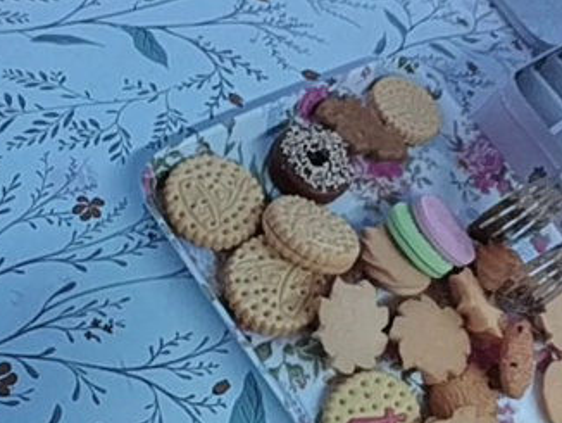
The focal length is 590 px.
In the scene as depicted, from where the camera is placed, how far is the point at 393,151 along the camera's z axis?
0.325 metres

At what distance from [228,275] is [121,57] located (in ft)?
0.475

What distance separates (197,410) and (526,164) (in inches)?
9.53

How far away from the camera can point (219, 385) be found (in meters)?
0.244

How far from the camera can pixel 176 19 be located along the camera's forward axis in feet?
1.127

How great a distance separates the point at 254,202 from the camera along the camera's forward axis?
0.910 feet

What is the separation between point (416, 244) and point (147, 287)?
12.9cm

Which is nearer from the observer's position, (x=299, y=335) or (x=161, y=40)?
(x=299, y=335)

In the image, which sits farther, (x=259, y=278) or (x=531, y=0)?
(x=531, y=0)

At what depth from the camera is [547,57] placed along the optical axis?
379 mm

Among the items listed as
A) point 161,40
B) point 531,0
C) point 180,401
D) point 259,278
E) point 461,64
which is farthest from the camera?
point 531,0

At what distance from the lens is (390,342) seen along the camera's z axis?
0.276 m

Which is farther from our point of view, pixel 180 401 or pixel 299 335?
pixel 299 335

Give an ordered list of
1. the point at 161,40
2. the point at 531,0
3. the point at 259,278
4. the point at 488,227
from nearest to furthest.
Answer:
the point at 259,278
the point at 488,227
the point at 161,40
the point at 531,0

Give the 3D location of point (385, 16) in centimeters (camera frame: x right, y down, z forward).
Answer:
(7.8, -14.3, 41.4)

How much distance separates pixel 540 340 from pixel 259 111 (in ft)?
0.660

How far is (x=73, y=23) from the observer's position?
1.041ft

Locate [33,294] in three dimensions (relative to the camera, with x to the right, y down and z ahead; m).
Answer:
(-0.106, 0.035, 0.235)

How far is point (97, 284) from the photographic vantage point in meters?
0.248

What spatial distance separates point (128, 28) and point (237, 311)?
7.21 inches

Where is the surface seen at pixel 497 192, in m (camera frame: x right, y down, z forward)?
(0.137, -0.013, 0.356)

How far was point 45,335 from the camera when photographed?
0.229 m

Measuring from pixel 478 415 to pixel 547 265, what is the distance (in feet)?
0.318
